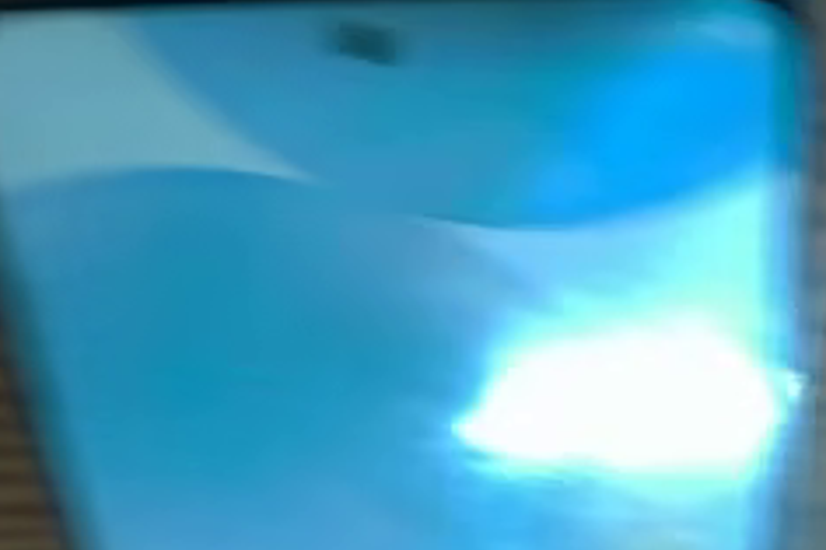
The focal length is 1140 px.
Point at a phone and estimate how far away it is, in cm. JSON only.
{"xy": [379, 204], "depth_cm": 10.0}
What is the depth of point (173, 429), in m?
0.11
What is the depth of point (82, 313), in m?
0.11
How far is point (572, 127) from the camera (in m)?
0.10
